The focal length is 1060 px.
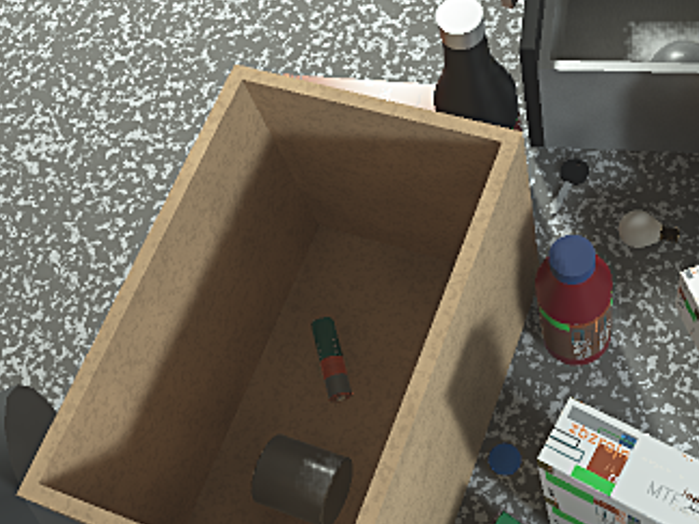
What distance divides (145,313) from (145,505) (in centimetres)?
15.3

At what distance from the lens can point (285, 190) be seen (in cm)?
80.8

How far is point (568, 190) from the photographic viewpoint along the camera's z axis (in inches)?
33.60

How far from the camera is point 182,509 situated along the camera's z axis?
0.79 m

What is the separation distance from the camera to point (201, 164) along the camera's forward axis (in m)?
0.68

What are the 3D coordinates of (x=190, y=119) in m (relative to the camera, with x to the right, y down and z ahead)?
(-0.144, -0.129, 0.966)

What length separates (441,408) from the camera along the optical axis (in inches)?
24.76

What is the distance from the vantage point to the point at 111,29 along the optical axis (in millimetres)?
1031

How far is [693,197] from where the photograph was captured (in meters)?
0.83

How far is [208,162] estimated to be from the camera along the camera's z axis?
0.69 m

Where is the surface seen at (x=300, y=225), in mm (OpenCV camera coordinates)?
(-39, -30, 852)
